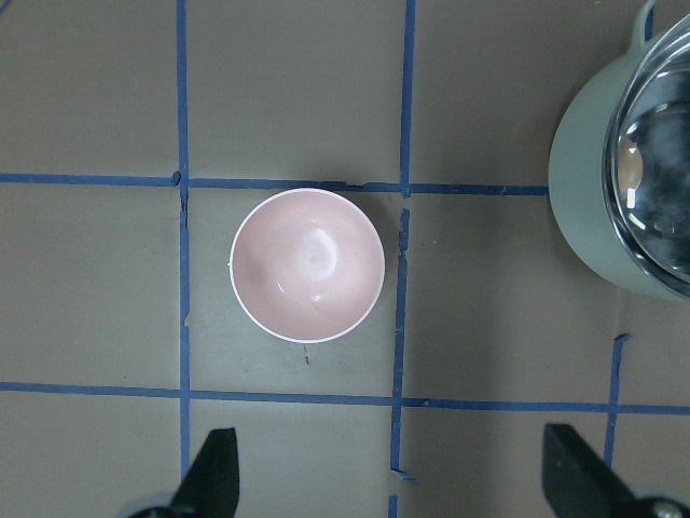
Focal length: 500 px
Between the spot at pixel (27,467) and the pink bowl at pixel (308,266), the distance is 41.4 cm.
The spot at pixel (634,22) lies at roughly 50.8 cm from the camera.
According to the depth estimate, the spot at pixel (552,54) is 51.5 cm from the camera.
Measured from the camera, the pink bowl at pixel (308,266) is 53.8 cm away.
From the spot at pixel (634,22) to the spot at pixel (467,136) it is 20.3 cm.
